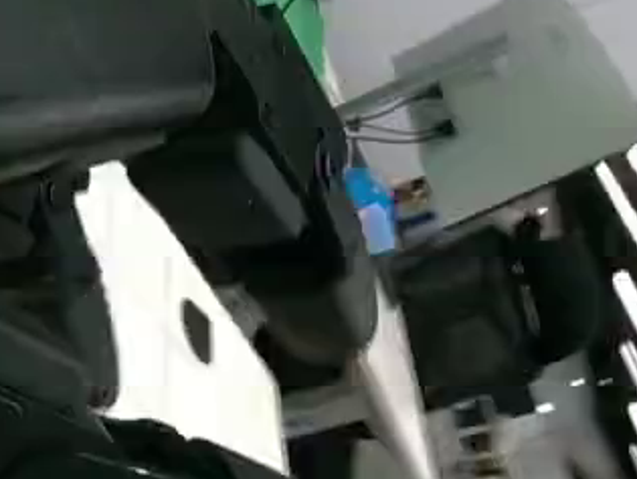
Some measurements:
- I'm trying to tell which is farther from the camera, the spot at pixel (631, 223) or the spot at pixel (506, 195).
- The spot at pixel (631, 223).
- 3 metres — is the spot at pixel (619, 45) closer than that to the camera? Return a boolean.
- True
- Next: the spot at pixel (573, 257) or the spot at pixel (447, 108), which is closer to the camera?
- The spot at pixel (447, 108).
